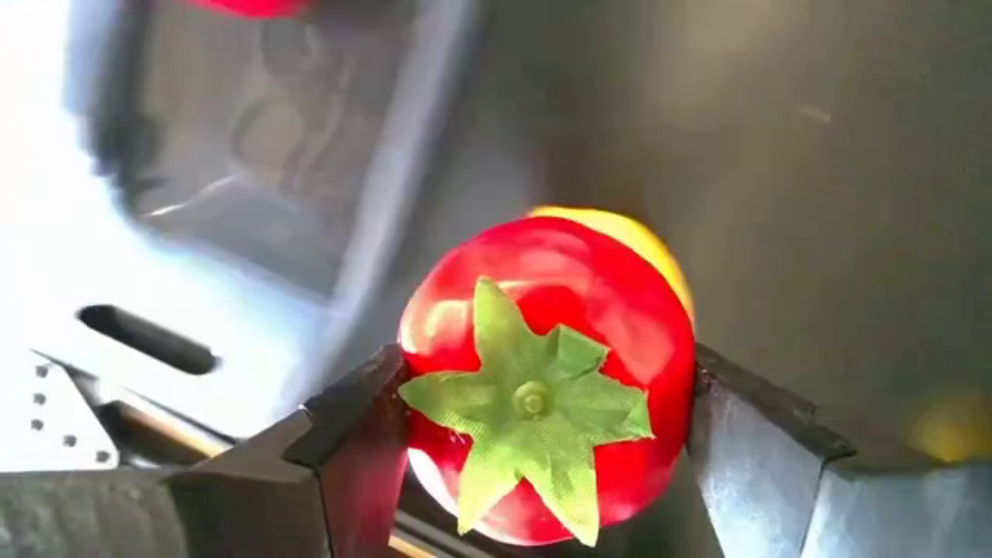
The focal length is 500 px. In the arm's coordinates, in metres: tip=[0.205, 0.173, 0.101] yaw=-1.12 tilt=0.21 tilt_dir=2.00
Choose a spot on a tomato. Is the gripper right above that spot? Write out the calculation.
Tomato: pixel (535, 405)
Spot straight below the gripper: (545, 370)
Error right in the image: about 0.001 m
Error up in the image: about 0.006 m (as if seen from straight overhead; perspective puts the point's pixel below the landing spot)
Image right, in the arm's axes = (cos(yaw), sin(yaw)) = (cos(-1.12), sin(-1.12)) = (0.436, -0.900)
Image up, in the arm's axes = (-sin(yaw), cos(yaw)) = (0.900, 0.436)
Move = error right * image right + error up * image up = 0.001 * (0.436, -0.900) + 0.006 * (0.900, 0.436) = (0.006, 0.002) m
Goal = tip + move = (0.205, 0.173) + (0.006, 0.002) = (0.211, 0.175) m
Length of the move = sqrt(0.006^2 + 0.002^2) = 0.006 m
Lined up (within 0.02 m)? 0.006 < 0.02, so yes
